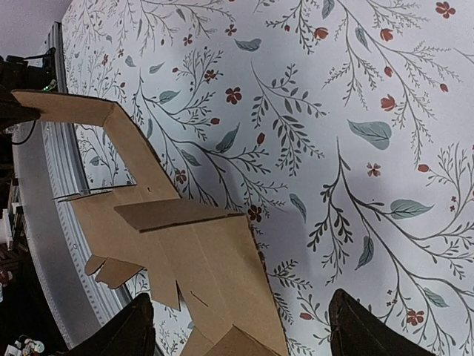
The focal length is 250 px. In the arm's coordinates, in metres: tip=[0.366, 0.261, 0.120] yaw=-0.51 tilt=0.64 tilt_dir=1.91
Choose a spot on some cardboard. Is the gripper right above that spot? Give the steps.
Cardboard: pixel (153, 244)
Where the gripper would land: (309, 239)
Offset right in the image ~ -0.161 m
Offset up in the image ~ -0.021 m
Image right, in the arm's axes = (cos(yaw), sin(yaw)) = (cos(-0.51), sin(-0.51)) = (0.873, -0.488)
Image up, in the arm's axes = (-sin(yaw), cos(yaw)) = (0.488, 0.873)
Move = offset right * image right + offset up * image up = -0.161 * (0.873, -0.488) + (-0.021) * (0.488, 0.873) = (-0.151, 0.060) m
New position = tip + move = (0.366, 0.261) + (-0.151, 0.060) = (0.215, 0.321) m
Distance to move = sqrt((-0.151)**2 + 0.060**2) = 0.162 m
Lined up (within 0.02 m)? 0.162 >= 0.02, so no
